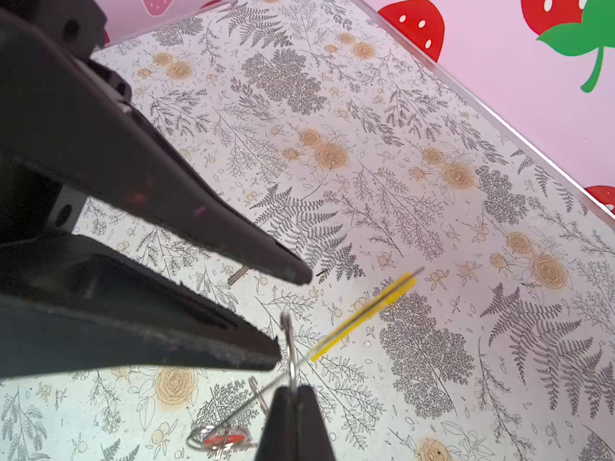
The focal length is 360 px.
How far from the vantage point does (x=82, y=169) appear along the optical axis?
6.5 centimetres

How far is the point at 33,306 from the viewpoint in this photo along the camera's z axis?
0.067 m

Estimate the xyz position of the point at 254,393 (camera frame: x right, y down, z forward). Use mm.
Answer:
(-52, 148, 357)

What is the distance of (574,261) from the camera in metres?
0.440

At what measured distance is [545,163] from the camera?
506 mm

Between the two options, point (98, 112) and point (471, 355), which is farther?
point (471, 355)

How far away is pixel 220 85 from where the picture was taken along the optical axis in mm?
538

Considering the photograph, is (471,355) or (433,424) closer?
(433,424)

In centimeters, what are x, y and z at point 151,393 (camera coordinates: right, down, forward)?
(-15.2, 14.7, 35.2)

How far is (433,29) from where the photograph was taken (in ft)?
1.914

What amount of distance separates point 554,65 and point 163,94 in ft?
1.774

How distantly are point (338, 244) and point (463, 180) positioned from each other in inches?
7.65

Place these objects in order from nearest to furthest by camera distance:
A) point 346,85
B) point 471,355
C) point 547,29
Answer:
point 471,355 < point 547,29 < point 346,85

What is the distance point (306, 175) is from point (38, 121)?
418 mm

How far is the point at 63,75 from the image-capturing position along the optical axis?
0.061 metres

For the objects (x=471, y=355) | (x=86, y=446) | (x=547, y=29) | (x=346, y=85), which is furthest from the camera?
(x=346, y=85)

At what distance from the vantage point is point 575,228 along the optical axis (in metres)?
0.459

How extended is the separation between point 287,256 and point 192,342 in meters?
0.030

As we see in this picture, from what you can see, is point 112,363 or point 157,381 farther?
point 157,381

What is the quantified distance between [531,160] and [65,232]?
22.04 inches

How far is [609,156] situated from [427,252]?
26.7 centimetres

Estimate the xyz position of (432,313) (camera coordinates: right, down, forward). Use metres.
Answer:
(0.135, 0.083, 0.402)

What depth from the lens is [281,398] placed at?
0.090 metres
